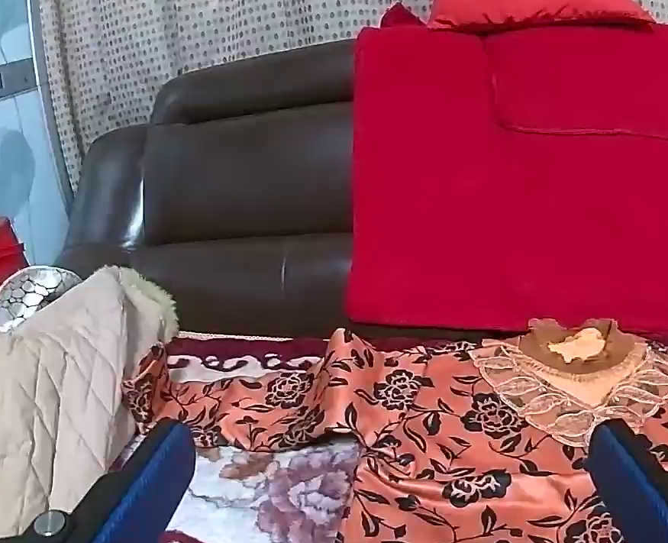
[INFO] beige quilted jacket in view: yes
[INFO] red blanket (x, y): x=582, y=174
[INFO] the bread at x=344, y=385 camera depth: bread not found
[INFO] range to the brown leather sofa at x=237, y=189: 83.8 centimetres
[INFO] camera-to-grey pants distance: grey pants not found
